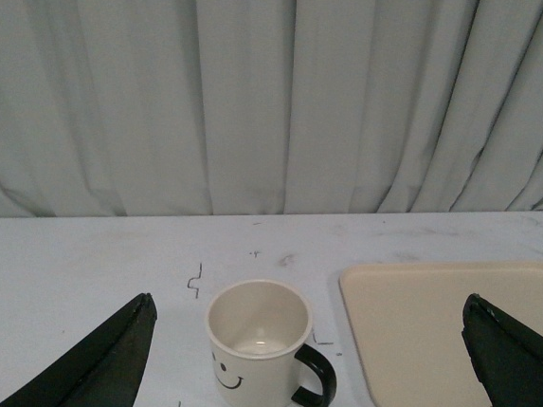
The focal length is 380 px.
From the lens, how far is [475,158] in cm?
58.6

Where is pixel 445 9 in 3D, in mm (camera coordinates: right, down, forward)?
(208, -230, 457)

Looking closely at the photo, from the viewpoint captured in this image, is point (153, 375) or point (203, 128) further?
point (203, 128)

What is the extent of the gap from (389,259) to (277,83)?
0.285 metres

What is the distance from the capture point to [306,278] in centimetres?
49.6

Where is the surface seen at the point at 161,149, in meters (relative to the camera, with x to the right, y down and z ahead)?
(-0.158, -0.077, 0.543)

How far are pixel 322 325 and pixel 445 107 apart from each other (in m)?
0.351

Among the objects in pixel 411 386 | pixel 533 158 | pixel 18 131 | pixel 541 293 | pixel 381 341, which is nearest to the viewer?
pixel 411 386

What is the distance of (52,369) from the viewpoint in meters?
0.069

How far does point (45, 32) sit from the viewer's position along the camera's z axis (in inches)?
17.73

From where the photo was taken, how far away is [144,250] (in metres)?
0.548

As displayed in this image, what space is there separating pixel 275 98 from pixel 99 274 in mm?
334

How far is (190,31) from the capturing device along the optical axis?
466 mm

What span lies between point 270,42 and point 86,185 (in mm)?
348

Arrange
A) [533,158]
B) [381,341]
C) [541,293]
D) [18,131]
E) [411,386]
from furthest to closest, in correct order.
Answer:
1. [533,158]
2. [18,131]
3. [541,293]
4. [381,341]
5. [411,386]

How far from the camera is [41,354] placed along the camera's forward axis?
0.384 m

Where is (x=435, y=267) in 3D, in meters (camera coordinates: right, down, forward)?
(0.221, 0.086, 0.508)

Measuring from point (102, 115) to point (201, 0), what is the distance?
19.6 cm

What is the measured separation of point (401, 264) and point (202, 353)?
0.933 ft

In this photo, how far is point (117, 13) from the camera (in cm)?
43.9

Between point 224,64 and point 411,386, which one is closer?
point 411,386

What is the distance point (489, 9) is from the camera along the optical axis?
1.482 feet

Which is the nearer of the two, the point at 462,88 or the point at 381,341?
the point at 381,341
